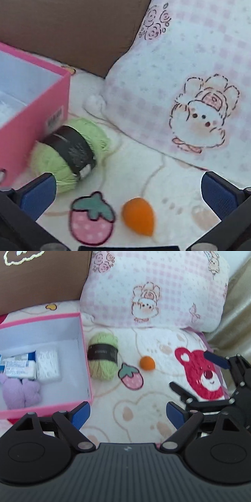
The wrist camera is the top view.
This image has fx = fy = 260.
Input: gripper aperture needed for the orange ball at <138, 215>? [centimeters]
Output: 4.3 cm
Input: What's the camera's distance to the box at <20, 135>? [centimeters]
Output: 28.3 cm
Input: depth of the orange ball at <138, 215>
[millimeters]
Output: 291 mm
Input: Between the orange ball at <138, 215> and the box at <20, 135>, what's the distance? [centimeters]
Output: 17.0 cm
